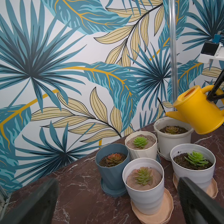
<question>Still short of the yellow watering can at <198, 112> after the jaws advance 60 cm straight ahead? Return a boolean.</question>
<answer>false</answer>
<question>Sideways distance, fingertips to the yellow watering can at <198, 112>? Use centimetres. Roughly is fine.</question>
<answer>Should be 24 cm right.</answer>
